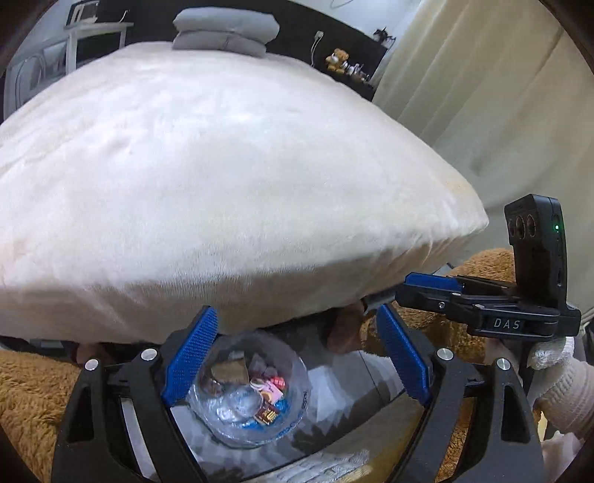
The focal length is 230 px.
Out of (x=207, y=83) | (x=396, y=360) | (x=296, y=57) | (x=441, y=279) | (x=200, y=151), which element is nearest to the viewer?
(x=396, y=360)

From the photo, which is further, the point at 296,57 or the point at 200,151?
the point at 296,57

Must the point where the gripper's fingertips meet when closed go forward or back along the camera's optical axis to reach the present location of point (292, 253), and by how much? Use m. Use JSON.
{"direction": "forward", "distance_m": 0.092}

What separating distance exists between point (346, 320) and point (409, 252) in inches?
11.45

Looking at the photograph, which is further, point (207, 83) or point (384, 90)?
point (384, 90)

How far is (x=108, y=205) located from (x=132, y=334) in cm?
13.6

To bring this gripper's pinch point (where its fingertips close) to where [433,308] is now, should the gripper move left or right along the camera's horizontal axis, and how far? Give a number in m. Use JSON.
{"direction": "right", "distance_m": 0.100}

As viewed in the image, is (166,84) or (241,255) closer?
(241,255)

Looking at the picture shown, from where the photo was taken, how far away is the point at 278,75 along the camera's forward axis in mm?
658

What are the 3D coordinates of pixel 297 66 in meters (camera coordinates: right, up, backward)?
(-0.006, 1.207, -1.175)

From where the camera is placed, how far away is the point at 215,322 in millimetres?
113

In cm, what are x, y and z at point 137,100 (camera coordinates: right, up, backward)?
(-26.8, 24.6, -25.0)

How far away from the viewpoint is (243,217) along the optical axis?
208 millimetres

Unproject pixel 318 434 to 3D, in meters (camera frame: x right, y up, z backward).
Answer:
(0.055, -0.502, -0.463)

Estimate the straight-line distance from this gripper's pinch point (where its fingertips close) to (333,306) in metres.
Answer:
0.257

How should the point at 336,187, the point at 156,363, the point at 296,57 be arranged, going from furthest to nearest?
the point at 296,57, the point at 336,187, the point at 156,363

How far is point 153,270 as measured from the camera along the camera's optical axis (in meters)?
0.158

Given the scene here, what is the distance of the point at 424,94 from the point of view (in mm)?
1349

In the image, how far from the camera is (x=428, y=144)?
4.515 feet

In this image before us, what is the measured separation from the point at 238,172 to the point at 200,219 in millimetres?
70

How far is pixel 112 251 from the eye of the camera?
0.139m

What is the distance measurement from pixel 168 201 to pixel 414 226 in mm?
337

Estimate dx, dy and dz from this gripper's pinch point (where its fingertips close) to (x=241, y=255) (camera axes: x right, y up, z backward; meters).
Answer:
(-0.049, 0.028, -0.067)

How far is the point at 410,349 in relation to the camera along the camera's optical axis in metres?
0.077

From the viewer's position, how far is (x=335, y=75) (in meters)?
1.654

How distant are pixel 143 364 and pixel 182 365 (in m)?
0.016

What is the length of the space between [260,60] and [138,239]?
4.333 feet
